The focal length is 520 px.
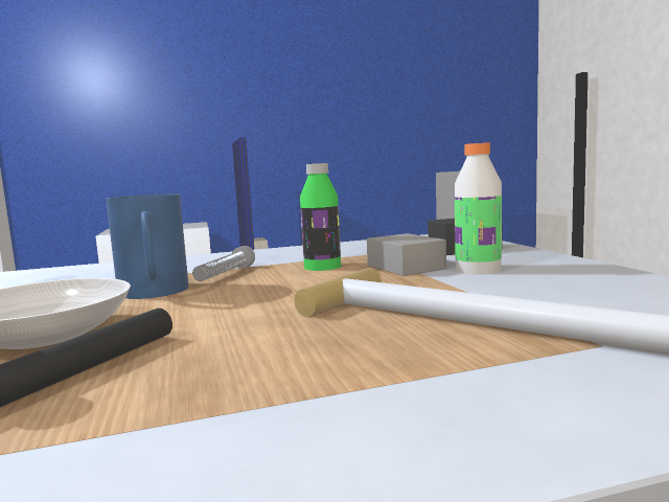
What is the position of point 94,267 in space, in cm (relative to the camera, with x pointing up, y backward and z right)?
(-2.6, -81.8, -38.0)

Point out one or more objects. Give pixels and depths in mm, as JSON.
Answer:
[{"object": "bolt", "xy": [222, 265], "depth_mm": 671}, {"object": "hammer", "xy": [489, 311], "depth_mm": 414}, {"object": "mug", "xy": [132, 246], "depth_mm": 577}, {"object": "bottle", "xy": [478, 213], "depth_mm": 614}]

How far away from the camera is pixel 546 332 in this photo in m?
0.392

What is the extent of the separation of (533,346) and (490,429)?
13.1cm

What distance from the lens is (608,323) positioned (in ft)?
1.185

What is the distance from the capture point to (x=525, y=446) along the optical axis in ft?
0.811

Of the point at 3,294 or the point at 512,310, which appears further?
the point at 3,294

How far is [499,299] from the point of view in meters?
0.415

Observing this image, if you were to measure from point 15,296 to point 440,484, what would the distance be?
460 millimetres

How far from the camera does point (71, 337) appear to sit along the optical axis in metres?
0.436

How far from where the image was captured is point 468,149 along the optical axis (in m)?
0.621

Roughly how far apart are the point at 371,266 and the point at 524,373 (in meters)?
0.385

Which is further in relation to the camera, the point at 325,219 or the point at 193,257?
the point at 193,257

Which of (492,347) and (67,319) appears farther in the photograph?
(67,319)

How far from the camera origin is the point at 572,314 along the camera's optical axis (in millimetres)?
378

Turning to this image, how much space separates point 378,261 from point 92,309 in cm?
36.9

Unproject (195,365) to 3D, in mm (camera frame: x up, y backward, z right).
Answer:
(-83, -373, -100)

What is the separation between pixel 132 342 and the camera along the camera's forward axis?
0.397 metres
